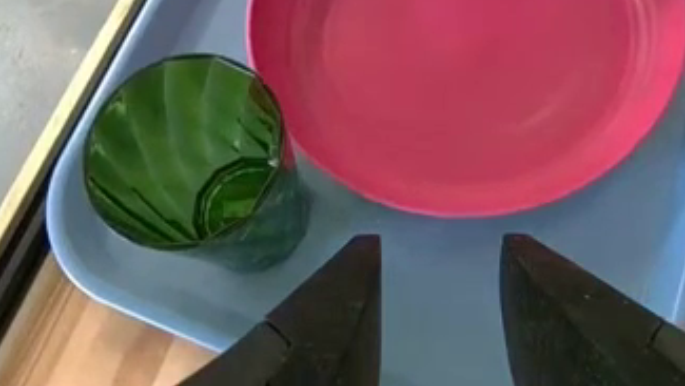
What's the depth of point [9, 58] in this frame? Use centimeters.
150.4 cm
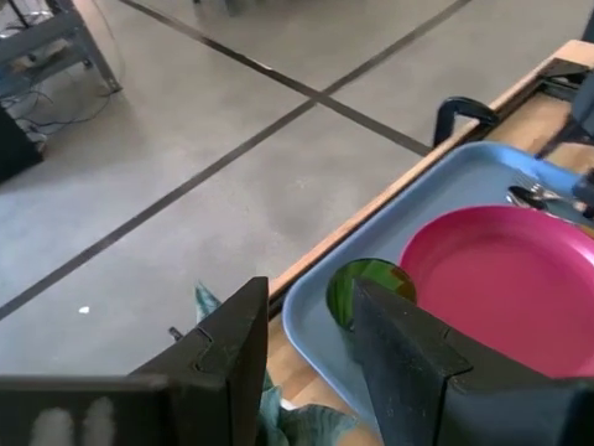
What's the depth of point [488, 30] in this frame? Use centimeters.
245.1 cm
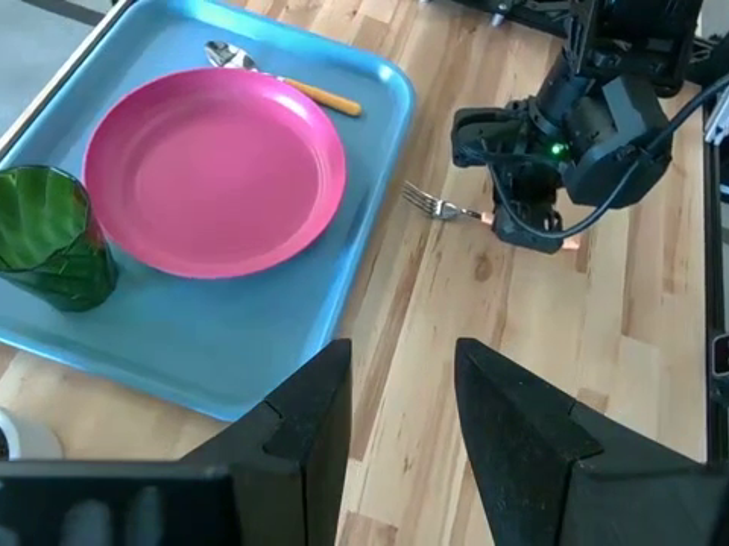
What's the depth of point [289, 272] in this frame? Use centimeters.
48.7 cm
